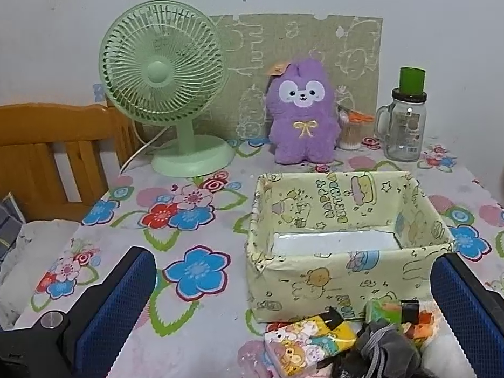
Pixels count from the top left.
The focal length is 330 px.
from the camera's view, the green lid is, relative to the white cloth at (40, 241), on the right.
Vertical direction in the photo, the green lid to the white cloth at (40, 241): down.
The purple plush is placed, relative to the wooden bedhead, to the right in this shot.
